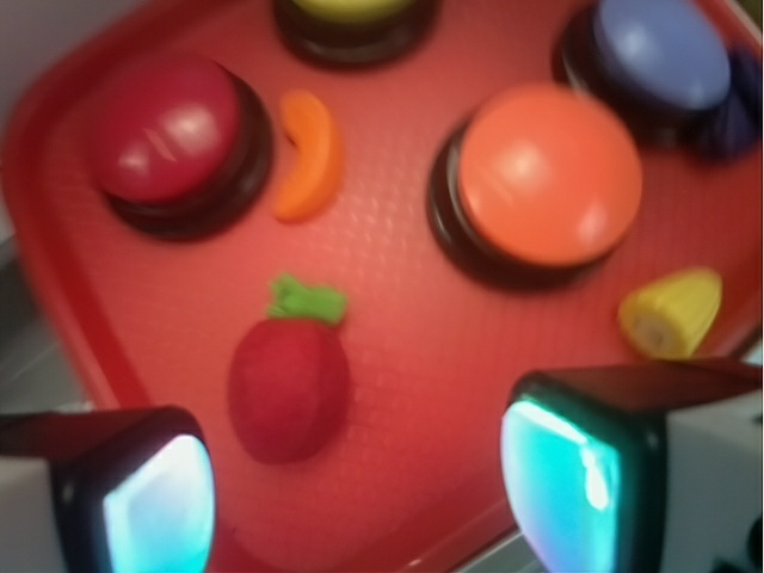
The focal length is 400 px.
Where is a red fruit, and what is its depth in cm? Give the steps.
Position in the image: (290, 375)
Edges: (289, 320), (289, 461)
Size in the image = 461 - 320 = 141 px
Real size ~ 5.0 cm
Depth = focal length * real size / size in the image = 400 * 5.0 / 141 = 14.2 cm
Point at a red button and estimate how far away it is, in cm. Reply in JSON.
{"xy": [550, 170], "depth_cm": 14.4}
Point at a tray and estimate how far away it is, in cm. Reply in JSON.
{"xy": [404, 492], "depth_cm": 16.3}
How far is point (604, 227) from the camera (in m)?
0.143
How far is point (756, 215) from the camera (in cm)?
17.2
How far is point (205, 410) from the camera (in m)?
0.171
